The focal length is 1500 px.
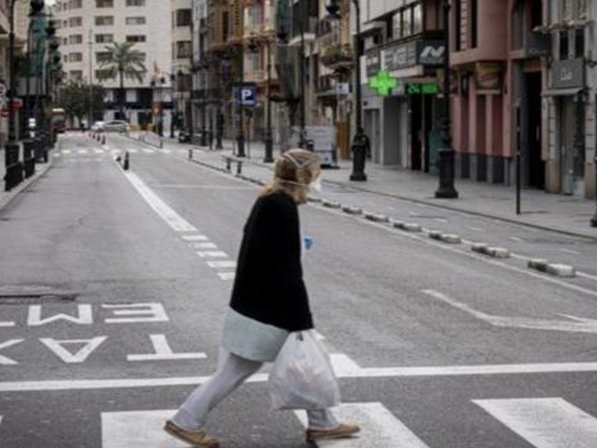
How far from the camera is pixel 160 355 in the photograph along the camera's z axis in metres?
12.2

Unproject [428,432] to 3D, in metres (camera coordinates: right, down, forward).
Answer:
(0.79, 1.27, 9.06)

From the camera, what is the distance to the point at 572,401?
10.0m

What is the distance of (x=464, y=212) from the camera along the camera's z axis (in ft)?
110

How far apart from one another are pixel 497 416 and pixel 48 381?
3451 millimetres

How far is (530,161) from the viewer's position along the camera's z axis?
44706mm

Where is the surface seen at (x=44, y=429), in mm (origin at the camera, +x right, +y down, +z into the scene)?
(-1564, 1266, 9255)

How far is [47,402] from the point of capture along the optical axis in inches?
400

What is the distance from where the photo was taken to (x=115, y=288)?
1725 centimetres

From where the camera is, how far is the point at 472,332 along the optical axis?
13.4 m

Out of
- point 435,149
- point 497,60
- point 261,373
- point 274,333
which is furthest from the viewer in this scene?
point 435,149

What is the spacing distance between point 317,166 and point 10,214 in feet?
79.4

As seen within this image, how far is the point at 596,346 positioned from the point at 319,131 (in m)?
51.4

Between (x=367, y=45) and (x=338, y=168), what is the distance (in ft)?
34.5

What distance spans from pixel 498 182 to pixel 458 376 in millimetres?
36910

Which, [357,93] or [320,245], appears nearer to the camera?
[320,245]

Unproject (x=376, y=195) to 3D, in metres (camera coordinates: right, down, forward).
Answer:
(2.19, -0.79, 41.64)

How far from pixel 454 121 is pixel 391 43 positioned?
477cm

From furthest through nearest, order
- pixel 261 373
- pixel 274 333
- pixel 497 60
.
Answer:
pixel 497 60
pixel 261 373
pixel 274 333

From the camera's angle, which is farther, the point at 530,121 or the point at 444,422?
the point at 530,121

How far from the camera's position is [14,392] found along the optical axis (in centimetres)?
1055

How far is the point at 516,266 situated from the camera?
20.2 m
